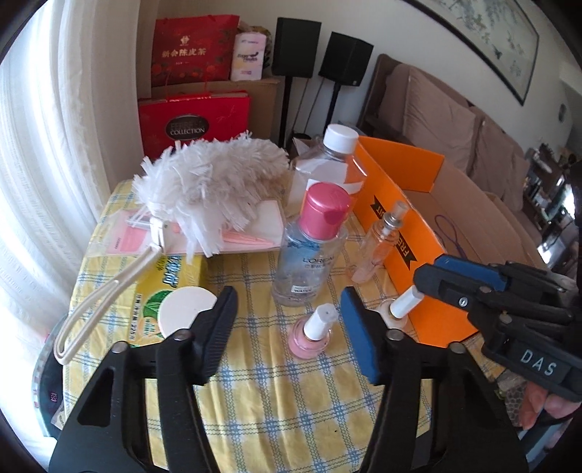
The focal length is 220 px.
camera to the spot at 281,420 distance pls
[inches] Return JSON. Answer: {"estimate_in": 5}
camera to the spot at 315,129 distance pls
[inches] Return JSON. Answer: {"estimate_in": 41}
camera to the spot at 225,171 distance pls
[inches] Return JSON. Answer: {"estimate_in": 7}
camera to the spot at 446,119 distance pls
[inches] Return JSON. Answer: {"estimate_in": 31}
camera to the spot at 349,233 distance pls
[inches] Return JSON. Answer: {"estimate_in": 12}
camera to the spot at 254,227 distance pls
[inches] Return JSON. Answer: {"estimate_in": 8}
